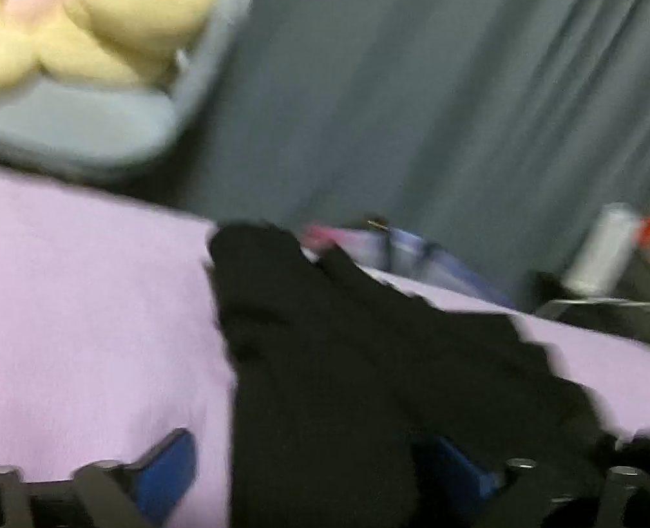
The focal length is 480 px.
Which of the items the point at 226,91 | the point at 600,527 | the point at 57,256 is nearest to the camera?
the point at 600,527

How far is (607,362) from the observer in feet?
1.351

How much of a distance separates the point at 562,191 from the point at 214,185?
0.852 metres

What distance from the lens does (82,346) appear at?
177mm

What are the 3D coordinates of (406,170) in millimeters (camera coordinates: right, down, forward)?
(180, -209, 1045)

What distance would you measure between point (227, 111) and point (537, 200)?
79.0 centimetres

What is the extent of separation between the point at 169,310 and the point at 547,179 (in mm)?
1131

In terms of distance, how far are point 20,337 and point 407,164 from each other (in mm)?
957

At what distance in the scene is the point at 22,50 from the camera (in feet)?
1.523

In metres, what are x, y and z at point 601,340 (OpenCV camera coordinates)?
(0.303, 0.075, 0.461)

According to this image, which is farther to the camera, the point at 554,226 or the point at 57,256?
the point at 554,226

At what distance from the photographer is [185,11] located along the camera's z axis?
1.614 feet

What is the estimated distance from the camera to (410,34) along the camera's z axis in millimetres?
861

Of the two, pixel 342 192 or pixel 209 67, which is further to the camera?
pixel 342 192

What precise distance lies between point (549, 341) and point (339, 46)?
684mm

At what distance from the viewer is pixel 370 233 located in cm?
73.8

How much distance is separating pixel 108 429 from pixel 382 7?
34.72 inches

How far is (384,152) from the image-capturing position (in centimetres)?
100.5

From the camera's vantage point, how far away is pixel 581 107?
1.024 m

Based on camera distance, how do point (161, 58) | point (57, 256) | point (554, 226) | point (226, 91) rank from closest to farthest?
point (57, 256) < point (161, 58) < point (226, 91) < point (554, 226)

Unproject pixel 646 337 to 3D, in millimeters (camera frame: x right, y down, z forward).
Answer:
(706, 136, 878)

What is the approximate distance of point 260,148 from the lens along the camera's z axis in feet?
3.013

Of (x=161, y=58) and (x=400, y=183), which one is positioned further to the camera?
(x=400, y=183)
